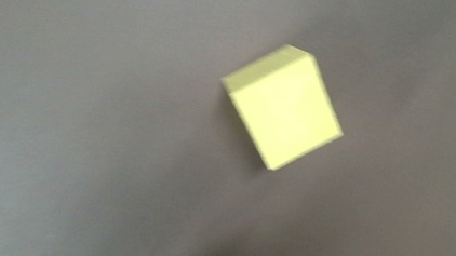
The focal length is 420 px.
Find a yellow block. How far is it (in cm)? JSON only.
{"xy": [280, 97], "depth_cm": 28.3}
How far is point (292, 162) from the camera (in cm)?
36.8
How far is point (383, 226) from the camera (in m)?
0.419
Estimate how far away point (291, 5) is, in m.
0.319
